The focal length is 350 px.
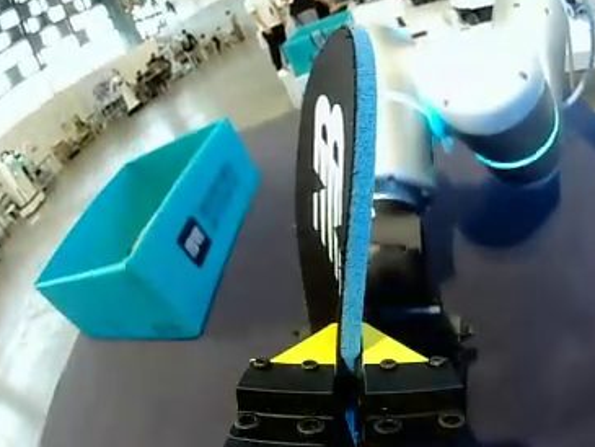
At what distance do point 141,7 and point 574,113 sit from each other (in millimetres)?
9539

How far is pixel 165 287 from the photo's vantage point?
15.38 inches

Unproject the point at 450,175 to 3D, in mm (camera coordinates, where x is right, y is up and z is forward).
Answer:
(214, 66, 448)

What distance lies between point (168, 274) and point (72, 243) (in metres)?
0.307

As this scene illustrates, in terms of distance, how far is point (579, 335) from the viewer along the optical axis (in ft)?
0.702

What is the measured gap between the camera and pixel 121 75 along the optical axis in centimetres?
699.9

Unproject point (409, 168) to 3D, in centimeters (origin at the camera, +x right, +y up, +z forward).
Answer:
(8.2, 4.0, 24.1)

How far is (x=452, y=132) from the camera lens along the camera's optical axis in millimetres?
274

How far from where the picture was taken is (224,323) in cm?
42.5

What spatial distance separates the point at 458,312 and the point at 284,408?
27.1 cm

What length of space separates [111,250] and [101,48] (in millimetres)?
8530

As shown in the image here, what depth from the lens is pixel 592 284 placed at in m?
0.236

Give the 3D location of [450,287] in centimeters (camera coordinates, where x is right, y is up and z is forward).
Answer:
(15.3, -6.8, 32.2)

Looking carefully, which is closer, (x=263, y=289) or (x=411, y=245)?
(x=411, y=245)

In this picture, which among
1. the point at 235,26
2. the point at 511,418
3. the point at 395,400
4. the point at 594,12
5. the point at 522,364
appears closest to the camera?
the point at 395,400

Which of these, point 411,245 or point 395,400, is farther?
point 411,245

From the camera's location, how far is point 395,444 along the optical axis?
64 millimetres

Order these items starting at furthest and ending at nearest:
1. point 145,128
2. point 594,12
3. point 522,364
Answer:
point 145,128 → point 594,12 → point 522,364

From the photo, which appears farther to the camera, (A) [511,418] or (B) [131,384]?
(B) [131,384]

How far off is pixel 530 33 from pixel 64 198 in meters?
6.192

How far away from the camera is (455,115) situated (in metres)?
0.236

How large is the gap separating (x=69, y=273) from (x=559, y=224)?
2.463 ft

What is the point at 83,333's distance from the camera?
541 mm
